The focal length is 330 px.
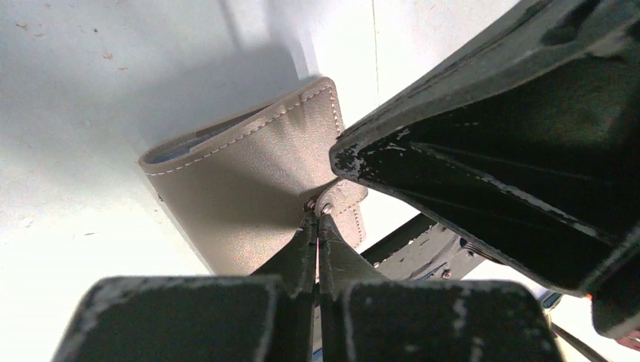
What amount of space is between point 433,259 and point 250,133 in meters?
0.222

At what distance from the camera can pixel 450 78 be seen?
7.6cm

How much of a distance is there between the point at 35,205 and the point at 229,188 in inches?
2.38

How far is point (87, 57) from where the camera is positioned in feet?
0.300

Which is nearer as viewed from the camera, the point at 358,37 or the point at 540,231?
the point at 540,231

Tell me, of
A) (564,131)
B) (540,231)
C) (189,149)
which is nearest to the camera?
(564,131)

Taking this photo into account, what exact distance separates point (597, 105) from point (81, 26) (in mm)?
124

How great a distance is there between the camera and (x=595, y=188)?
0.071 m

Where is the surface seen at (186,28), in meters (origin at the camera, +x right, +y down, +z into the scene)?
(-0.043, -0.048, 0.100)

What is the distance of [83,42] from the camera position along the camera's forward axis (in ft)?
0.293

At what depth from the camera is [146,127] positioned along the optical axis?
109 mm

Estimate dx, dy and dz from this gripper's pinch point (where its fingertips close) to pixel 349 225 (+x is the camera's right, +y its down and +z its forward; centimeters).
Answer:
(1.5, 0.3, 1.8)

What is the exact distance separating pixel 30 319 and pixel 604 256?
7.20 inches

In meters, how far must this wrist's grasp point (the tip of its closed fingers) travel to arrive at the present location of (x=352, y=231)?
0.030

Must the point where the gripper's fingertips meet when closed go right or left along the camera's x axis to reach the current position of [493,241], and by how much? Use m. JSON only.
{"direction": "right", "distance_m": 0.050}

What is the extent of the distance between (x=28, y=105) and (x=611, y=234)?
147mm

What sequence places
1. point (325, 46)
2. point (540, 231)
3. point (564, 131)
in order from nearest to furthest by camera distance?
point (564, 131), point (540, 231), point (325, 46)

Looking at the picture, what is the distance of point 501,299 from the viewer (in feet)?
0.108

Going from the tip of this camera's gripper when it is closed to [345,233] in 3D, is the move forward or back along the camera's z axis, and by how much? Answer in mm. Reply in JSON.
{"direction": "forward", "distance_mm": 19}

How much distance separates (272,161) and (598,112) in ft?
0.311

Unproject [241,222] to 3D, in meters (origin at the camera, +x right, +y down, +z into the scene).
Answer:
(-0.032, 0.016, 0.129)

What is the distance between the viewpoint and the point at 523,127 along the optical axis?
0.234 feet

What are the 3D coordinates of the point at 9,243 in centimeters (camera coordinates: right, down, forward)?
(-10.2, 2.0, 10.5)

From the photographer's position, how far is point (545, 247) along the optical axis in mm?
86

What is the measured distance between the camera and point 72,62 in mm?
90

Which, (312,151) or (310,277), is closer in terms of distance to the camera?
(310,277)

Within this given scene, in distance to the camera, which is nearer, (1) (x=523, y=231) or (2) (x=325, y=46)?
(1) (x=523, y=231)
